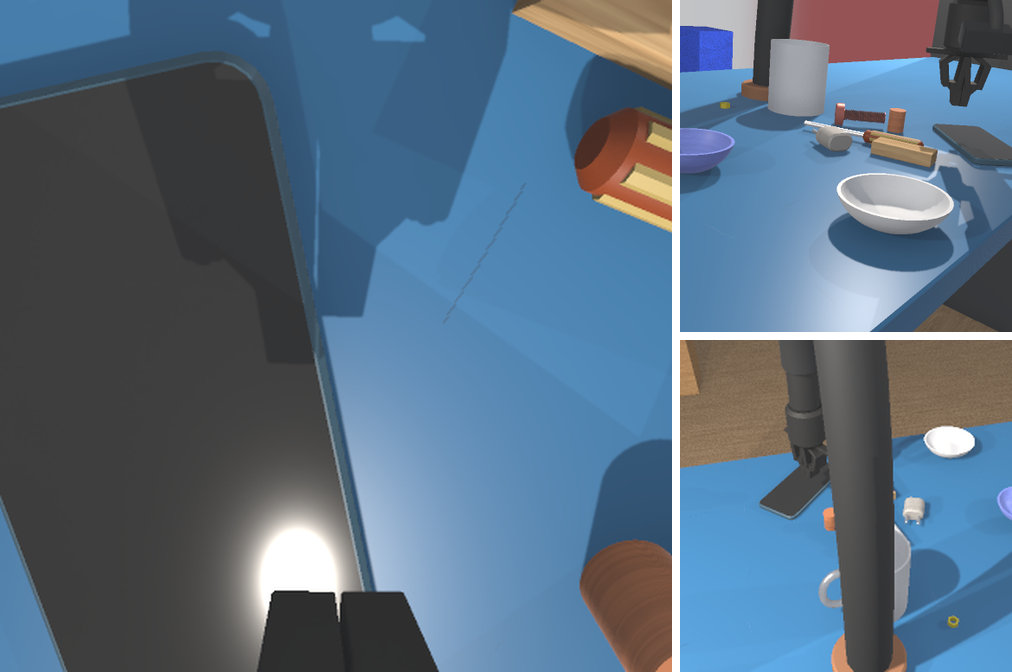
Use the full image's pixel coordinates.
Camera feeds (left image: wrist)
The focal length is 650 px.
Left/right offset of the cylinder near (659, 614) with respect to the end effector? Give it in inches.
right: 2.7 in
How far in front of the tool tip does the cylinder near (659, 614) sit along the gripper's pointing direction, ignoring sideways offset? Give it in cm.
about 3.0 cm
